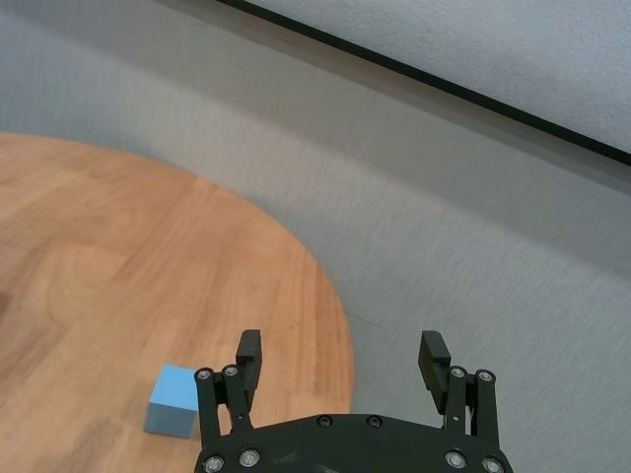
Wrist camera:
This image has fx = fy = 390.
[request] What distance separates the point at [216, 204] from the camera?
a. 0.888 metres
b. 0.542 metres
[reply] b
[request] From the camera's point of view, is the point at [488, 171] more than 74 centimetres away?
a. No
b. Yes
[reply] a
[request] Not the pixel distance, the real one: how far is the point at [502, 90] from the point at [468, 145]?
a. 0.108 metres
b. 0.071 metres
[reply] b
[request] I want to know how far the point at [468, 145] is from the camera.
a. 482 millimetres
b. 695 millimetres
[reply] a
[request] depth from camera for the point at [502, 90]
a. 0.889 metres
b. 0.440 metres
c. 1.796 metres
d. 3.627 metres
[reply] b
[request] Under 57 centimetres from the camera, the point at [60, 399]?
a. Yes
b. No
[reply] a
